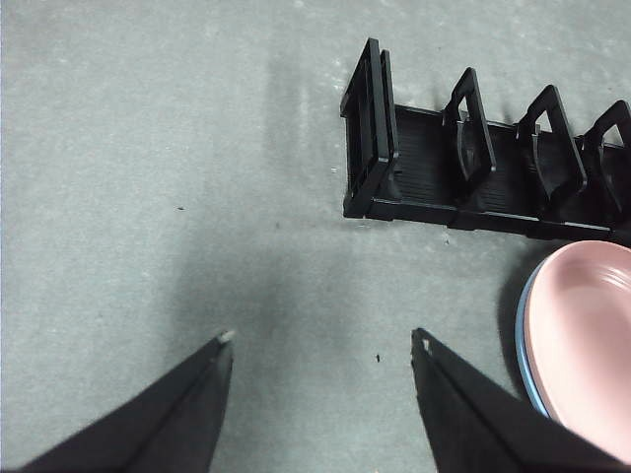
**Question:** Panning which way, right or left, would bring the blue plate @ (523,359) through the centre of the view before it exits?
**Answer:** Right.

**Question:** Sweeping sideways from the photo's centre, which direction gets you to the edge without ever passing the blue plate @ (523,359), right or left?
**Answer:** Left.

